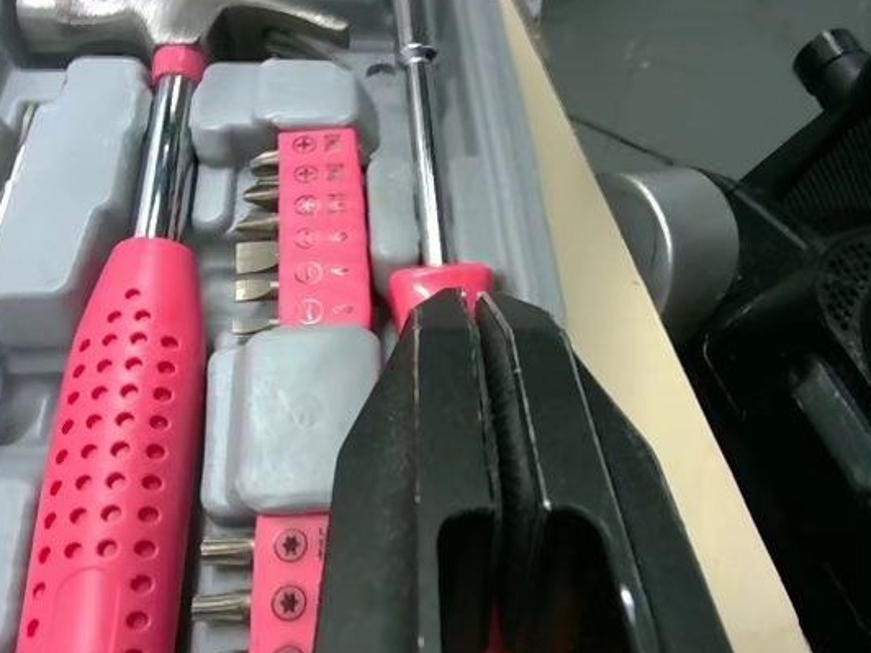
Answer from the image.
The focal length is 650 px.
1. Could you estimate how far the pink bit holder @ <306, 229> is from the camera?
0.12 metres
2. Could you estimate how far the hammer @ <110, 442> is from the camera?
0.09 metres
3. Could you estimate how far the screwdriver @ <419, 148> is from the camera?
0.13 metres
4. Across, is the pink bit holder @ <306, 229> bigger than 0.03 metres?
No
